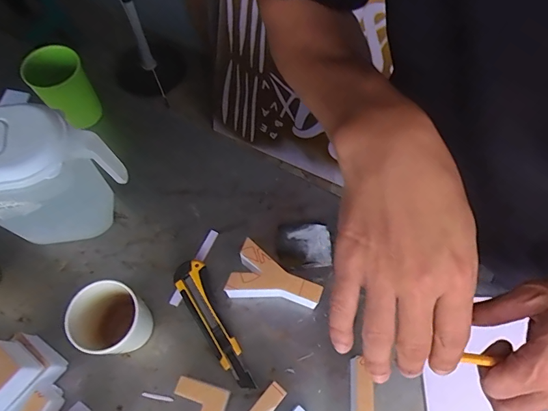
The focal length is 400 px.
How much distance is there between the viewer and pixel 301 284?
1.547 ft

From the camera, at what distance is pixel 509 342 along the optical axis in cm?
30.5

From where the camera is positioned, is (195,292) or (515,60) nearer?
(515,60)

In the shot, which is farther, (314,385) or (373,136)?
(314,385)

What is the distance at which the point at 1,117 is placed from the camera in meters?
0.395

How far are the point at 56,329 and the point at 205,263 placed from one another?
196 millimetres

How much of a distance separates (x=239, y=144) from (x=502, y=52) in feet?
4.100

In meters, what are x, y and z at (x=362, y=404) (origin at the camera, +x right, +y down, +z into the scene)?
(0.094, 0.210, 0.419)

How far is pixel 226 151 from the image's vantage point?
56.64 inches

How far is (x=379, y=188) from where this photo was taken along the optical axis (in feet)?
0.747

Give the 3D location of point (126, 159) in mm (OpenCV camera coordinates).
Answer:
(-522, -165, 1408)

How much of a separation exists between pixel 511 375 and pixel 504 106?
0.614 ft

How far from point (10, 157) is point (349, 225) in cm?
33.2

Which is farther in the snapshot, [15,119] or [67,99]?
[67,99]

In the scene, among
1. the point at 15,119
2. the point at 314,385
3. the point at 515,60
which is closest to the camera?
the point at 515,60

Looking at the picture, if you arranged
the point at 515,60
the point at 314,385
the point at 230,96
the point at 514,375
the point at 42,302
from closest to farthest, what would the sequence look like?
1. the point at 515,60
2. the point at 514,375
3. the point at 314,385
4. the point at 42,302
5. the point at 230,96

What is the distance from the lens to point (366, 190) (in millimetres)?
231

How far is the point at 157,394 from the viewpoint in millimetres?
462

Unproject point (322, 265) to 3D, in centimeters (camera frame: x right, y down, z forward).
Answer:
(6.3, 7.8, 51.9)

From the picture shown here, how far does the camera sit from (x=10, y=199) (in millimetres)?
407

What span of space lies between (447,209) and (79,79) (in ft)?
1.612

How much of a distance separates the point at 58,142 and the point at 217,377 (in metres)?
0.311

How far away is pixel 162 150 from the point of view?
4.793 feet
